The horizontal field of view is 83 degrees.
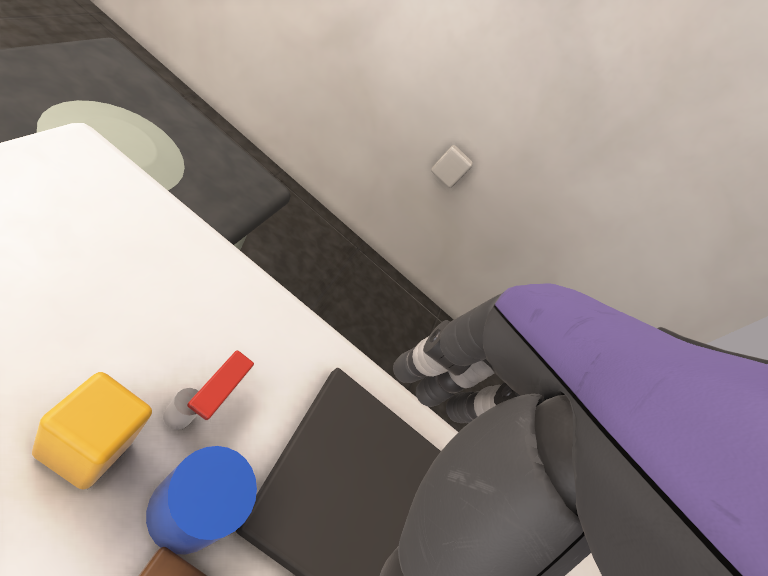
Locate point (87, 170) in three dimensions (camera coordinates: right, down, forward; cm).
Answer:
(-26.3, -10.4, 38.5)

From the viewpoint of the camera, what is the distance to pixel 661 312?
5.313ft

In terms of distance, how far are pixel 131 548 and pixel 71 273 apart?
0.654 feet

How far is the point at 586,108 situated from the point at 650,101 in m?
0.172

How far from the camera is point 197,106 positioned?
5.644ft

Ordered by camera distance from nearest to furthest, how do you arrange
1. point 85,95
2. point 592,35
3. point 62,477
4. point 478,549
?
point 478,549
point 62,477
point 85,95
point 592,35

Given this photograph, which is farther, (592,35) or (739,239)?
(739,239)

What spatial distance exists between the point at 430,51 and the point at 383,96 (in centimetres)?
21.6

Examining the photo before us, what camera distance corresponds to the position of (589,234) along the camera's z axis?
5.086ft

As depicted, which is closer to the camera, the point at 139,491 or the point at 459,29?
the point at 139,491

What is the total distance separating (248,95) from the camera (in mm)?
1690

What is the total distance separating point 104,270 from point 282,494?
223mm

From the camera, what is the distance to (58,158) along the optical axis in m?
0.375

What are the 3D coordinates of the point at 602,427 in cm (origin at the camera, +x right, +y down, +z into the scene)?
(3.3, 2.1, 6.5)

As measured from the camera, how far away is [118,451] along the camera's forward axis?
24.4 cm

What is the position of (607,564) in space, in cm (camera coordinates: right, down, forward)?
(3.1, 3.9, 6.0)

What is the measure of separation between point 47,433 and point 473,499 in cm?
24.3

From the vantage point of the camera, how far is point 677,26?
117.2 centimetres

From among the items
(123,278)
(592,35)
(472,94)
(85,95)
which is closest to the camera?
(123,278)

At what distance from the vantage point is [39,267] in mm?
317

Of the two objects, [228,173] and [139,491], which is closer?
[139,491]

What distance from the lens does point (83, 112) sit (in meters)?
0.623

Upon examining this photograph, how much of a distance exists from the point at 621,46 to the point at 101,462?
151.5 centimetres
